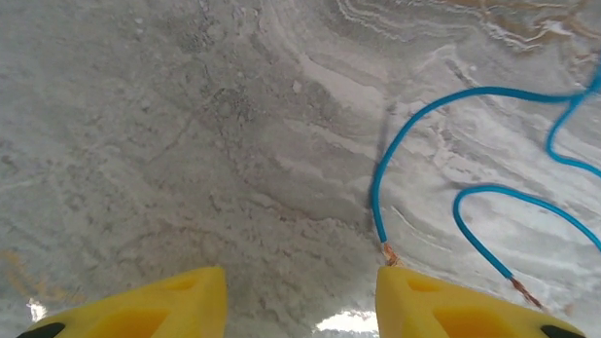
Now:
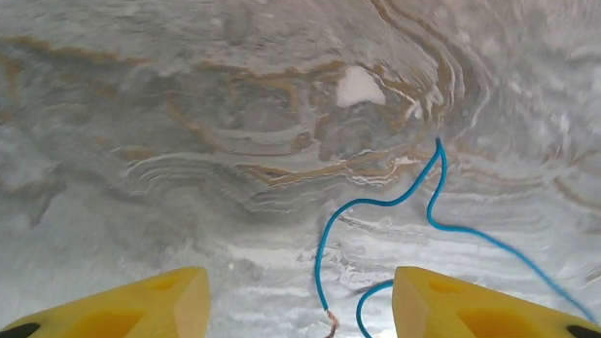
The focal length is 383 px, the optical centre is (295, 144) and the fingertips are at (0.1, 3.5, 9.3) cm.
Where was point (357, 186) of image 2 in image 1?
[489, 37]
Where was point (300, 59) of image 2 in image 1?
out of view
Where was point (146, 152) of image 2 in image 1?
out of view
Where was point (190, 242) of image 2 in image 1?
[248, 29]
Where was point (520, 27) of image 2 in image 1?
out of view
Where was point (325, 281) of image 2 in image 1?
[414, 153]
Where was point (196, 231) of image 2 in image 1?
[262, 17]
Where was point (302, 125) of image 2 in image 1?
out of view
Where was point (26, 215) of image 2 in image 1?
out of view
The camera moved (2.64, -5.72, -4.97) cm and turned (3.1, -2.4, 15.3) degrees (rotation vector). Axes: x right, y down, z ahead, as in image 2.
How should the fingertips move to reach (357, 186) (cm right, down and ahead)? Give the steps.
Match in image 1: (489, 37)
Lens distortion: small
With the camera's turn undone = (489, 37) rotated by (-3.1, 2.4, -15.3) degrees = (473, 7)
Disparity in y = 7 − 186 = -179 px
Pixels from centre = 7 − 144 = -137 px
Depth = (focal length × move down − pixels from centre × move ahead) ÷ disparity = (383 × (-5.72) − (-137) × (-4.97)) ÷ (-179) = (-2190.76 − 680.89) ÷ (-179) = -2871.65 ÷ (-179) = 16.0 cm
Right of the camera = (x − centre x) × depth ÷ focal length = (357 − 295) × 16.0 ÷ 383 = 2.6 cm
Down from the camera = (y − centre y) × depth ÷ focal length = (186 − 144) × 16.0 ÷ 383 = 1.8 cm
Offset = (right, down, depth) − fingertips = (2.6, 1.8, 16.0) − (0.1, 3.5, 9.3) = (2.5, -1.7, 6.7) cm
If I closed now, would that point be between the fingertips? no
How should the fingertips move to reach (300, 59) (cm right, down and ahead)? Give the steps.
Match in image 1: out of view, so can't triangulate
Depth ≈ 15.9 cm
Right of the camera = (x − centre x) × depth ÷ focal length = (300 − 295) × 15.9 ÷ 383 = 0.2 cm
Down from the camera = (y − centre y) × depth ÷ focal length = (59 − 144) × 15.9 ÷ 383 = -3.5 cm
Offset = (right, down, depth) − fingertips = (0.2, -3.5, 15.9) − (0.1, 3.5, 9.3) = (0.1, -7.0, 6.6) cm
If I closed now, would that point be between the fingertips? no
